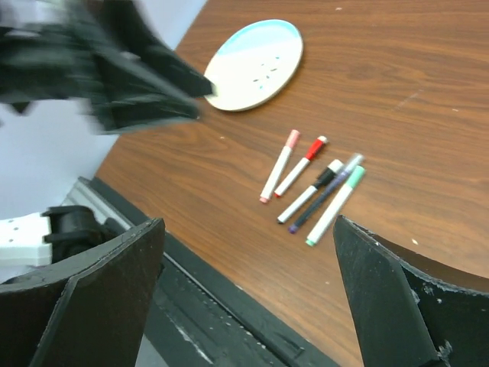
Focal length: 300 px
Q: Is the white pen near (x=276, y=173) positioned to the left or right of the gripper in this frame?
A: Right, judging by the image.
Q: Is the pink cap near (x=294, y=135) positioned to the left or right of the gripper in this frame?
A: Right, judging by the image.
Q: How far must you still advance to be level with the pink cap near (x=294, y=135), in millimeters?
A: Around 279 millimeters forward.
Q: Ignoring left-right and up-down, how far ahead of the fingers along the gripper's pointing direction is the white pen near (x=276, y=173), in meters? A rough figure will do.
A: 0.23 meters along the approach axis.
